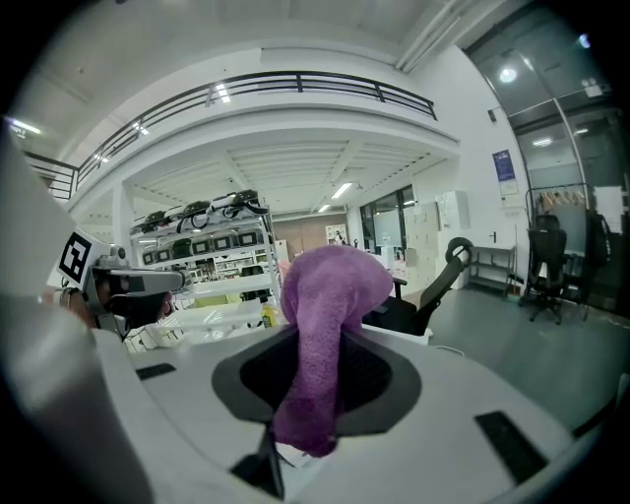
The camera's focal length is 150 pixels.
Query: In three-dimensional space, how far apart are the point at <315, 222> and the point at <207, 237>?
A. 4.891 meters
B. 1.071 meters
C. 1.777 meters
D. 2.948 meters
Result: A.
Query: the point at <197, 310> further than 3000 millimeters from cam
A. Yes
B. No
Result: B.
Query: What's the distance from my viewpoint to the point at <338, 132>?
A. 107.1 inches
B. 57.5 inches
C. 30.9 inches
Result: B.
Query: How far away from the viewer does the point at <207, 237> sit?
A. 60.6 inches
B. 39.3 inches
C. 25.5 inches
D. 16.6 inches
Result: A.
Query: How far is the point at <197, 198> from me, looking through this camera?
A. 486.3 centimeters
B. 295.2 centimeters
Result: B.
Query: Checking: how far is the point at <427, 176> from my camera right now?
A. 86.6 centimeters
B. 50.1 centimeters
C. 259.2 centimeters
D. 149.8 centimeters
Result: C.
